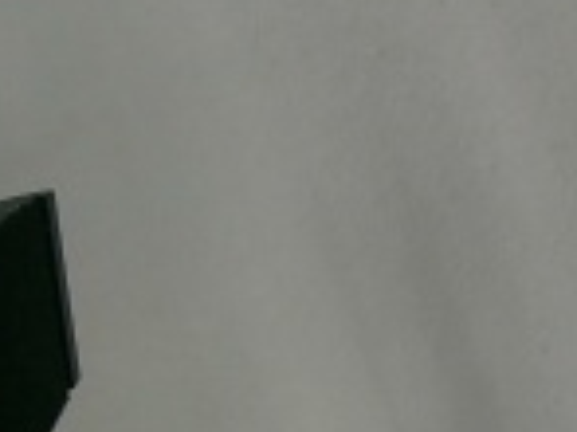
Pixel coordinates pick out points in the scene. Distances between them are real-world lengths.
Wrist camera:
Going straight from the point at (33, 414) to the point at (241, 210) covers 13.0 cm.
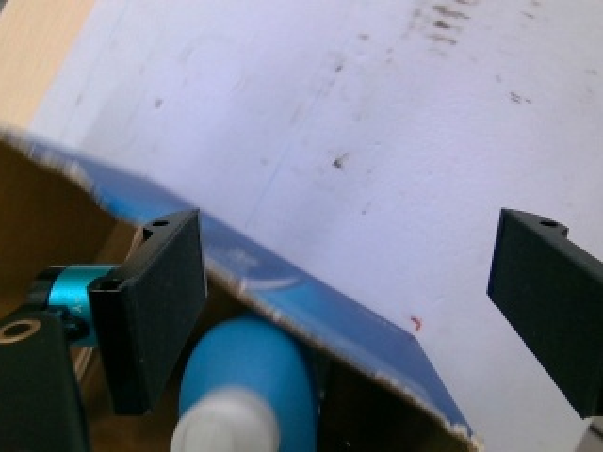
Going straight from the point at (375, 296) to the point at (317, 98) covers 16.1 cm.
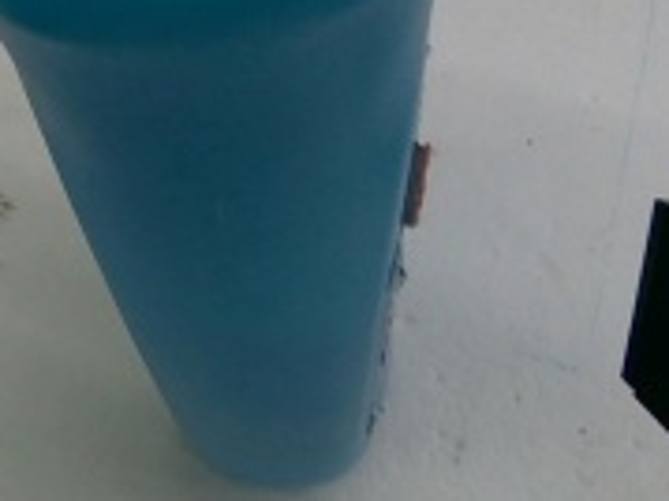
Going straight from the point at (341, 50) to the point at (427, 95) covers 18.2 cm.
